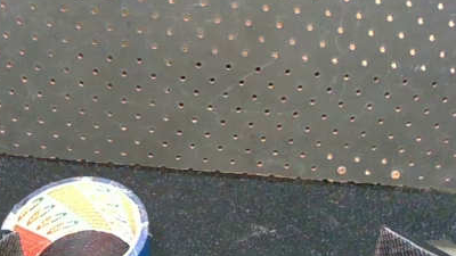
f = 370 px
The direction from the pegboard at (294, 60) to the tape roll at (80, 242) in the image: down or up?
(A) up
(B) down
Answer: (B) down
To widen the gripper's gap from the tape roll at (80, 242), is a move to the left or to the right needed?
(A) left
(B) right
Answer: (B) right
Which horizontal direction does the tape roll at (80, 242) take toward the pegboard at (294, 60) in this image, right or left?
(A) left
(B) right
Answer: (B) right
